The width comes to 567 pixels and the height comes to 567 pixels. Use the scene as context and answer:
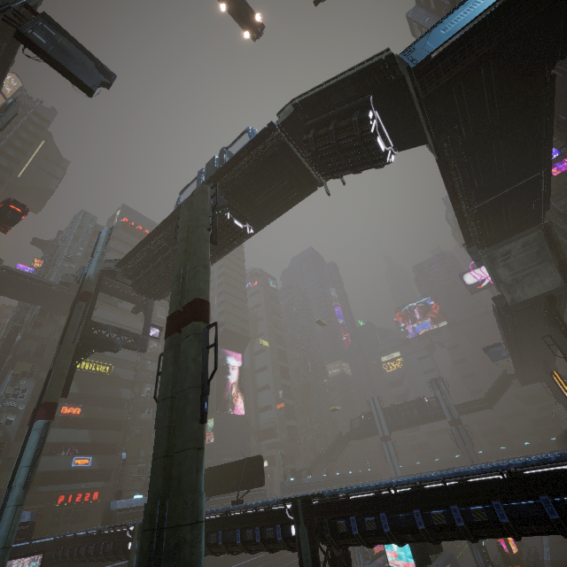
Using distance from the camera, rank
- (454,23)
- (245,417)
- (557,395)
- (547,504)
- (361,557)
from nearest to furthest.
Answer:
1. (547,504)
2. (454,23)
3. (361,557)
4. (557,395)
5. (245,417)

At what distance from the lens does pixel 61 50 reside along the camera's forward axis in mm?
14062

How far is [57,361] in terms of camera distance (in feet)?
68.2

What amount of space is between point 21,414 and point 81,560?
2159cm

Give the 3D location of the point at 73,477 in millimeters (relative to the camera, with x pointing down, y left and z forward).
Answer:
(24072, 25936, 35094)

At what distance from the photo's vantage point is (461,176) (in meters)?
17.2

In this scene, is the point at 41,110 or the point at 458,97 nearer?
the point at 458,97

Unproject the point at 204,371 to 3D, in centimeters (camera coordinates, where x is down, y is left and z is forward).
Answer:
(309, 278, 992)

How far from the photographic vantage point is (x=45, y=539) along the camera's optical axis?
2459 centimetres

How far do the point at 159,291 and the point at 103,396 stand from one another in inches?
1087

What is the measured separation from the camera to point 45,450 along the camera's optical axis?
35.0 metres

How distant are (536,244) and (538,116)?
41.8 ft

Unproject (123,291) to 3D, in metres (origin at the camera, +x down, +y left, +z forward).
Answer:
(0.92, 17.47, 30.97)

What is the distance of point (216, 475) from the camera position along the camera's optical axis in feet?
78.1

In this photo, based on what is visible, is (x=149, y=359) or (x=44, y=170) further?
(x=44, y=170)

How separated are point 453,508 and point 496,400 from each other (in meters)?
59.4

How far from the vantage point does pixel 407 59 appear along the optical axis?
12.1 metres

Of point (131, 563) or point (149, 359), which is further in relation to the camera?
point (149, 359)

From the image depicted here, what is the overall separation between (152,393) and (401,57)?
2205 inches

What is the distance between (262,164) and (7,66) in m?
22.9

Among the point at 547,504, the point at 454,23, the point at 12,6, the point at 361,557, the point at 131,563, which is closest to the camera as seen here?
the point at 547,504

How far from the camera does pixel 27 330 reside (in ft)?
130

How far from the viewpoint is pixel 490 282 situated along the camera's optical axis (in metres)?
70.3
